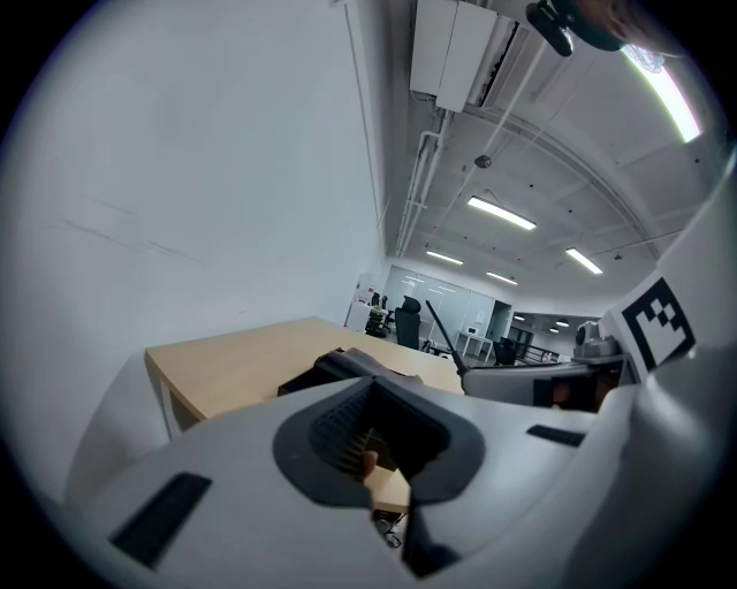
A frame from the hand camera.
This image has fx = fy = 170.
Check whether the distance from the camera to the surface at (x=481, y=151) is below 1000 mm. Nope.
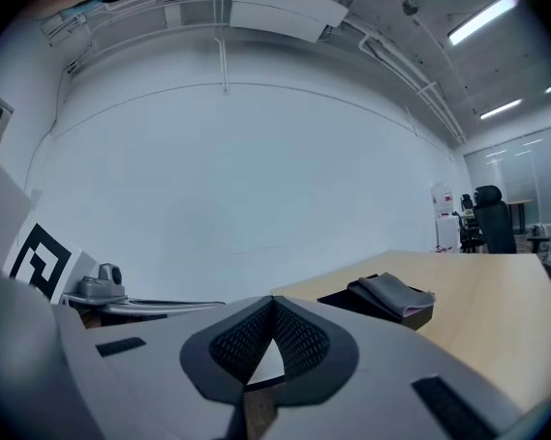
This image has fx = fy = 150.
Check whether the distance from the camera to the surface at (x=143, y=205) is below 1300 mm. Yep.
